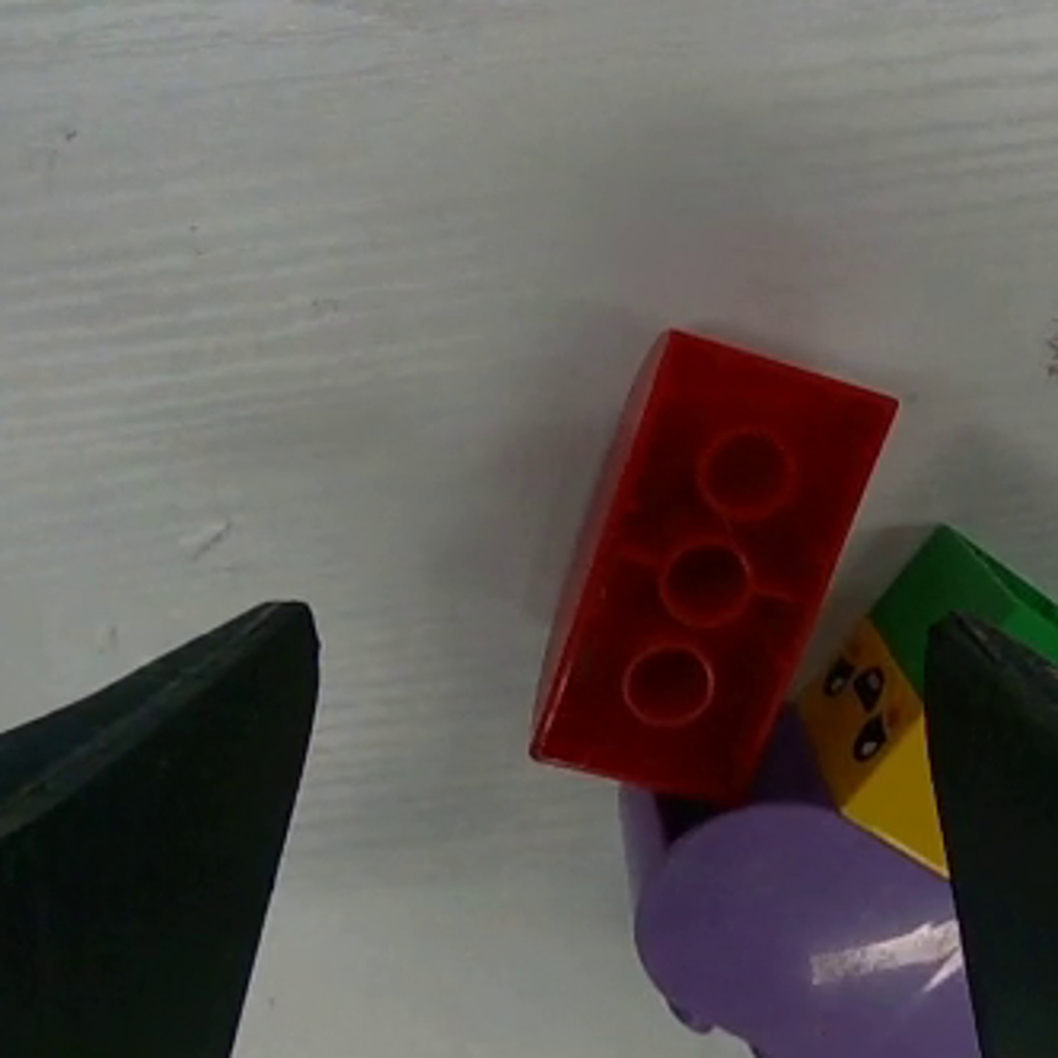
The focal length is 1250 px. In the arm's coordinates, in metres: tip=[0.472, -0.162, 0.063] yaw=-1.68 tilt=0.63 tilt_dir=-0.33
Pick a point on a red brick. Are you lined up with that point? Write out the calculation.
Red brick: at (715, 562)
Where the gripper would land if lowered vertically: (596, 590)
Offset right in the picture ≈ 0.016 m
Offset up in the picture ≈ 0.003 m
Picture right, in the arm's axes = (cos(yaw), sin(yaw)) = (cos(-1.68), sin(-1.68)) = (-0.109, -0.994)
Picture up, in the arm's axes = (-sin(yaw), cos(yaw)) = (0.994, -0.109)
Move = offset right * picture right + offset up * picture up = 0.016 * (-0.109, -0.994) + 0.003 * (0.994, -0.109) = (0.001, -0.016) m
Goal = tip + move = (0.472, -0.162) + (0.001, -0.016) = (0.473, -0.178) m
Distance to move = sqrt(0.001^2 + (-0.016)^2) = 0.016 m
Lined up (within 0.02 m)? 0.016 < 0.02, so yes
